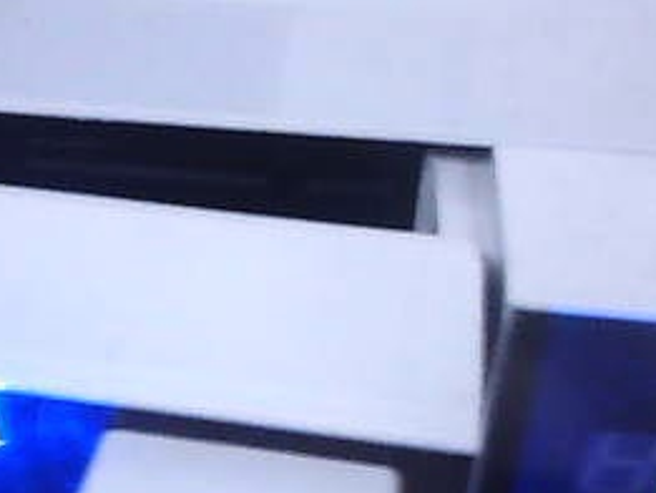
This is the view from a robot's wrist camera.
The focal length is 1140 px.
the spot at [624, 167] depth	15 centimeters.
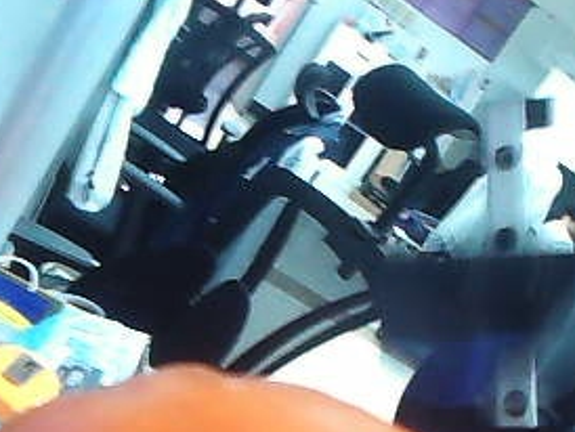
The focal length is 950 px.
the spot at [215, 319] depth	152 centimeters.
